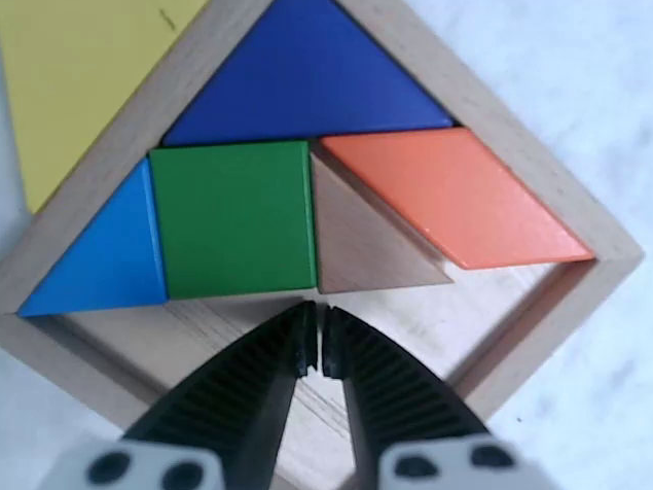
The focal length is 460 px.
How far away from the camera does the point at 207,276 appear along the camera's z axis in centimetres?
11.2

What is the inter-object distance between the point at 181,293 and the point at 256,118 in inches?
1.78

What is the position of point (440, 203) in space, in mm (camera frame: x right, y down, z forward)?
(28, -10, 113)

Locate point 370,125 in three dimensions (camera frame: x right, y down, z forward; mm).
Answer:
(10, -28, 108)

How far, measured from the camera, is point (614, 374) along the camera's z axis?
0.14m

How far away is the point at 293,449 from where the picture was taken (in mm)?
131

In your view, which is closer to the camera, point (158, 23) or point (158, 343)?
point (158, 23)

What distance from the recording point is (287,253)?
0.11 meters

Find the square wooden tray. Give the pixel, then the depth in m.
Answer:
[533,296], 0.128 m

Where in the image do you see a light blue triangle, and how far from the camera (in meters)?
(101, 256), 0.109 meters

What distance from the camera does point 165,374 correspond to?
0.12 meters

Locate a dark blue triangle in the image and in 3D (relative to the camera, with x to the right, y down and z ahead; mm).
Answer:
[307, 75], at (-4, -38, 105)

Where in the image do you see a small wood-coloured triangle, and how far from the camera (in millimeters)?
[363, 239], 112 millimeters

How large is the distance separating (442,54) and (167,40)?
6.2 cm

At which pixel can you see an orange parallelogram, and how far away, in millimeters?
(450, 199), 113 millimeters

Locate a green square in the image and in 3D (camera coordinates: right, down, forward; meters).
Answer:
[232, 220], at (-0.022, -0.006, 0.110)

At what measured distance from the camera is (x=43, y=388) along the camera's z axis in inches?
4.80

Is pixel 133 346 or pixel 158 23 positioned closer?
pixel 158 23

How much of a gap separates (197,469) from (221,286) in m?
0.05

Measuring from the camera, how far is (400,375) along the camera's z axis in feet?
0.32

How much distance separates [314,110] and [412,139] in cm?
2.4

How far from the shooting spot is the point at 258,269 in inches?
4.41
